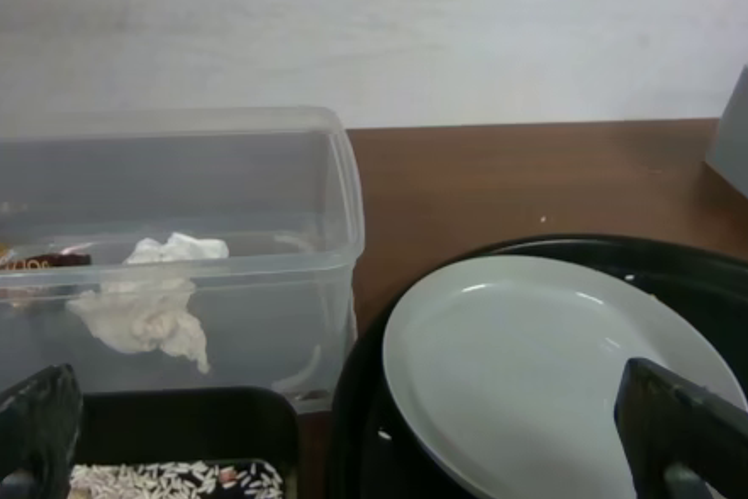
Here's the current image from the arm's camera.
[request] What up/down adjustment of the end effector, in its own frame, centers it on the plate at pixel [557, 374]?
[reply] 16.1 centimetres down
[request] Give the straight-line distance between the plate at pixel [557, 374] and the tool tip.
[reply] 26.2 centimetres
